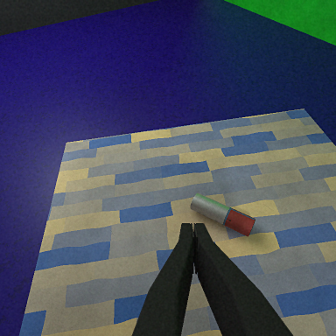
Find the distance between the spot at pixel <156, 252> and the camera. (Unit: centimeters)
The depth is 24.4 cm.
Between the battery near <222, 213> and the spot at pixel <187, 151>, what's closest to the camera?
The battery near <222, 213> is closer.
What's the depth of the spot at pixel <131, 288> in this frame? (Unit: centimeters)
Maybe 22.4 cm.
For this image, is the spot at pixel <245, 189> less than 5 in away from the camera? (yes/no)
no
